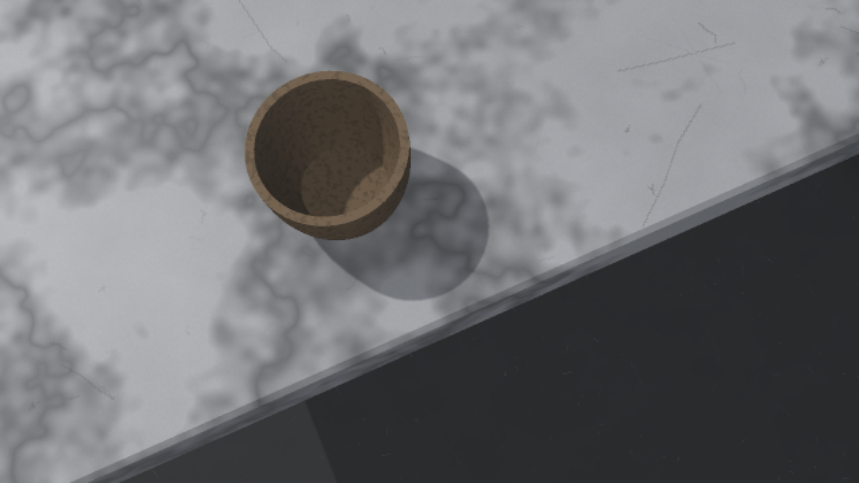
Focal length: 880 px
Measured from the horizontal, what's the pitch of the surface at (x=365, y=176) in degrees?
0°
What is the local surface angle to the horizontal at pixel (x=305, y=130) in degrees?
75°
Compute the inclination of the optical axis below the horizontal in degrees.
75°
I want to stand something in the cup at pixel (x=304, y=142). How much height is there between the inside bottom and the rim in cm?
4 centimetres
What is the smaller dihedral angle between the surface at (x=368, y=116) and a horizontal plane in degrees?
80°
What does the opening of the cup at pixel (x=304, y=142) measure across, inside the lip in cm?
4 centimetres
